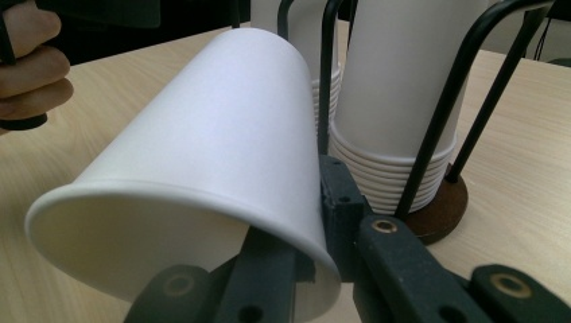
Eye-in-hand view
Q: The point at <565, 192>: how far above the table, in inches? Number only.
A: 0.0
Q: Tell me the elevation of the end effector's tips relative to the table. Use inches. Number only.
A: 3.1
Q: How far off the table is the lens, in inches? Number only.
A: 6.1
